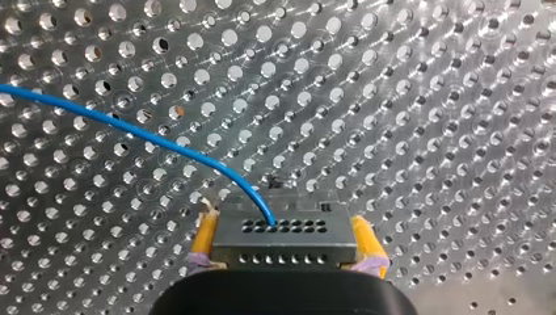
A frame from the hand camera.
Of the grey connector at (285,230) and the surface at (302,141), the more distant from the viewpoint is the surface at (302,141).
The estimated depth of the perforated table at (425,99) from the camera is 0.242 meters.
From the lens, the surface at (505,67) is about 0.234 meters away.
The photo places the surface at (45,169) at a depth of 0.259 meters.
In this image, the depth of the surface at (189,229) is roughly 0.278 meters.
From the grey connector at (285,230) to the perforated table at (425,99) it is 0.156 meters.
